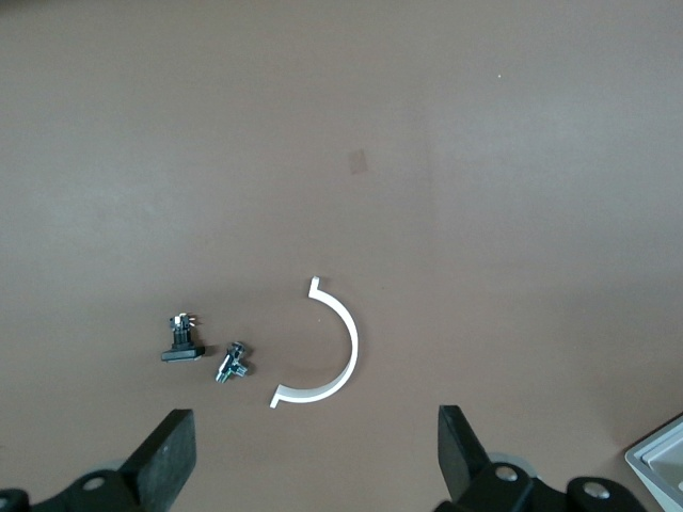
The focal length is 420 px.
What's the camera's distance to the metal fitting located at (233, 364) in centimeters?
In camera coordinates, the metal fitting located at (233, 364) has a depth of 58.3 cm.

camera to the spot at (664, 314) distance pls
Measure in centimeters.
By my estimate, the spot at (664, 314) is 56.1 cm from the camera.

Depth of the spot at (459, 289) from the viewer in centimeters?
In camera coordinates, the spot at (459, 289) has a depth of 56.9 cm.

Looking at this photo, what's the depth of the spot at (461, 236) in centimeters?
The distance from the camera to the spot at (461, 236) is 56.0 cm.

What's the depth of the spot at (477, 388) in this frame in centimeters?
The depth of the spot at (477, 388) is 58.5 cm.

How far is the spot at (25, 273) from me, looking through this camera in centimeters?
The spot at (25, 273) has a depth from the camera of 59.1 cm.

